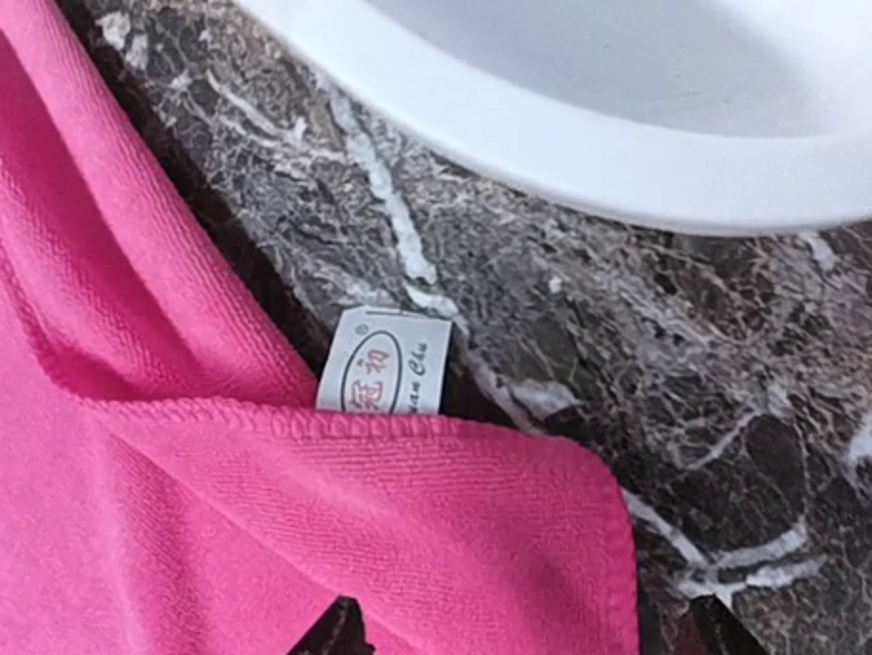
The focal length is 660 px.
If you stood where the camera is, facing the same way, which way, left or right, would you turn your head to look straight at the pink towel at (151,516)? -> left
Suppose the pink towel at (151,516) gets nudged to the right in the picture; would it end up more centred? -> yes
